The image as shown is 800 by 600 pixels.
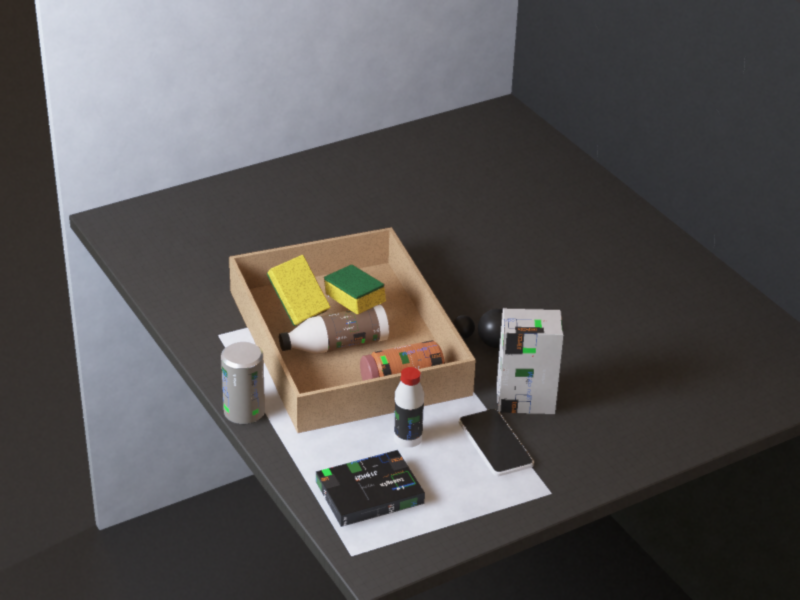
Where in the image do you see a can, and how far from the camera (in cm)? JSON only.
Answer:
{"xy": [243, 382], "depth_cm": 255.4}

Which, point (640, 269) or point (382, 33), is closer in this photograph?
point (640, 269)

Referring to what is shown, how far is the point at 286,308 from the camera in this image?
2.749m

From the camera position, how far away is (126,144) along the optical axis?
3059mm

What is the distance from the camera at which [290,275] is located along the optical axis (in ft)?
9.024

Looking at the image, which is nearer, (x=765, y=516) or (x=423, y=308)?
(x=423, y=308)

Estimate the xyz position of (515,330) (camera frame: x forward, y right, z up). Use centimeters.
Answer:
(255.9, 18.0, -4.8)

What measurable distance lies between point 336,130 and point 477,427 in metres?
0.918

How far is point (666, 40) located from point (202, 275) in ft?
3.081

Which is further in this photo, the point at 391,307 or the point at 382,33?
the point at 382,33

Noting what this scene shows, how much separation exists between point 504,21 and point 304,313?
0.950 meters

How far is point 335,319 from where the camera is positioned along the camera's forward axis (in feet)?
8.966

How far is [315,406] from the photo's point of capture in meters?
2.575

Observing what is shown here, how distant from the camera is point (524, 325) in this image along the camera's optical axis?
2.570m

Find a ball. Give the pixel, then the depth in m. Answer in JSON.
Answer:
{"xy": [464, 326], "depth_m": 2.779}

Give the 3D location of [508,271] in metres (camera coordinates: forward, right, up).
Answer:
(2.968, 0.196, 0.052)

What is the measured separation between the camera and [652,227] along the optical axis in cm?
309.6

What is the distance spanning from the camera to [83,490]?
365.7cm

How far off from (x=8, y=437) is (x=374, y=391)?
148.3 centimetres
